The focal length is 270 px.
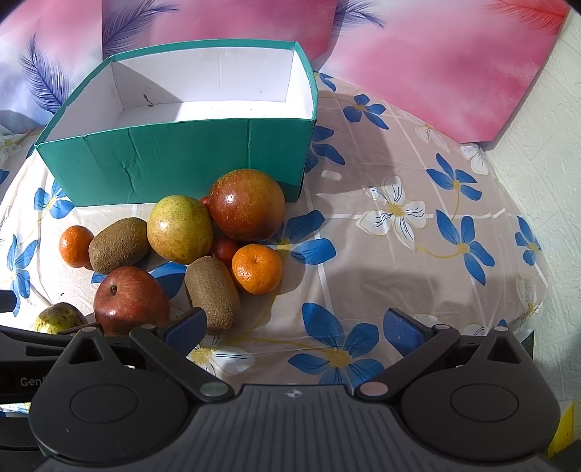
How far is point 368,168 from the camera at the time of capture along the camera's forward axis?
0.340 metres

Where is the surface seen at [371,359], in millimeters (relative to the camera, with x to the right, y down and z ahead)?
(71, 105, 226)

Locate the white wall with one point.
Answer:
(545, 153)

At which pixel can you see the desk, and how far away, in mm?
(418, 261), 283 mm

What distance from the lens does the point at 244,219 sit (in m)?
0.216

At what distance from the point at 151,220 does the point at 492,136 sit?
540 millimetres

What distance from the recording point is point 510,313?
26.6 cm

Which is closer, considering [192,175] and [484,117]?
[192,175]

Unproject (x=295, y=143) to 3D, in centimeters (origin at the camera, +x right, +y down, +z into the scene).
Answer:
(0.2, -8.8, 22.4)

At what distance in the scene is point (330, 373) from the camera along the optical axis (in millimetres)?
217

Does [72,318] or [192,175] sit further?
[192,175]

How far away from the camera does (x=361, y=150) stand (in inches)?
14.01

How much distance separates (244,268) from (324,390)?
17.1 centimetres

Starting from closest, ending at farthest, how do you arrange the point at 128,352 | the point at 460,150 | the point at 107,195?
1. the point at 128,352
2. the point at 107,195
3. the point at 460,150

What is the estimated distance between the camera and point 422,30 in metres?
0.309

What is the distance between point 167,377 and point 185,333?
0.140 feet

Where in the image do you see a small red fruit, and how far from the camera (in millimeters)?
(224, 249), 236 millimeters

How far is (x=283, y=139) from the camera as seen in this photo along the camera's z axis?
217 millimetres

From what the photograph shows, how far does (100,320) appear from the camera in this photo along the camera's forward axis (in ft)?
0.549

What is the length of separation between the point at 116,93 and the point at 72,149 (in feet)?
0.705
